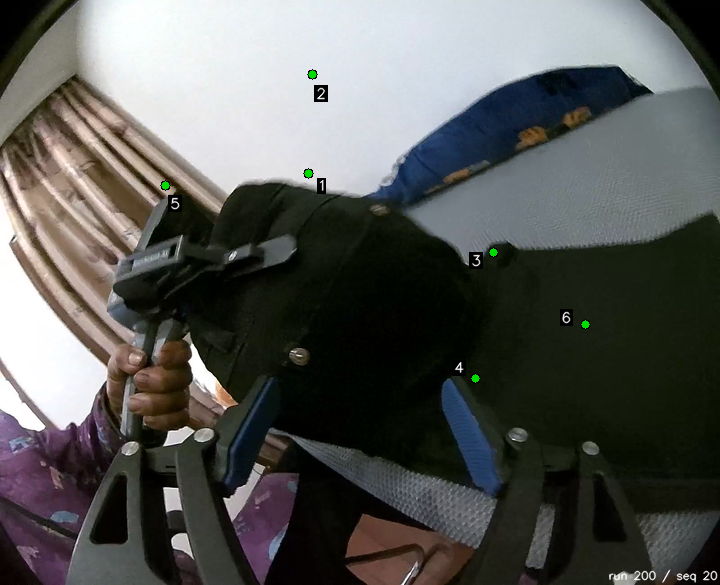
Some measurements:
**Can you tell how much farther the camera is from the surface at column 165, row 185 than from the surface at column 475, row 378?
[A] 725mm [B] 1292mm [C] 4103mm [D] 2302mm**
A

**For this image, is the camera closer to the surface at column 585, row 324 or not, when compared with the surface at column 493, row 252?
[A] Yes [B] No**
A

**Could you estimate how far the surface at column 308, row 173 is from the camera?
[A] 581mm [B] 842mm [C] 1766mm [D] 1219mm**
B

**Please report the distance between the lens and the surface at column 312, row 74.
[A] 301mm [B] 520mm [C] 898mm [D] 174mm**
B

